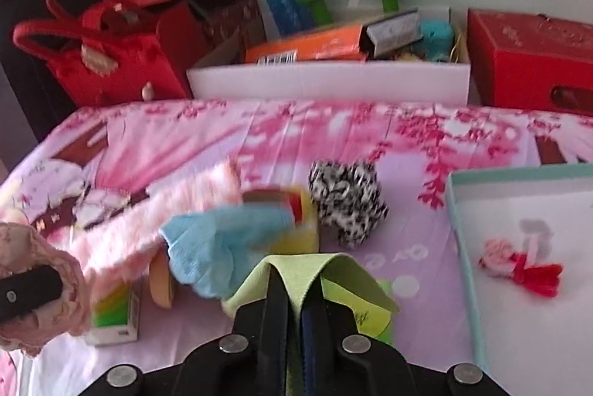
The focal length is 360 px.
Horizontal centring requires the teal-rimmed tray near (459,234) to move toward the left.
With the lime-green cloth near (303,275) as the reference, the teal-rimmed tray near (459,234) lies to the right in the picture.
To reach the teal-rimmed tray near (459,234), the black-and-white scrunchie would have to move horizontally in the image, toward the right.
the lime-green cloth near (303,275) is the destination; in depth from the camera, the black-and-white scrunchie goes closer
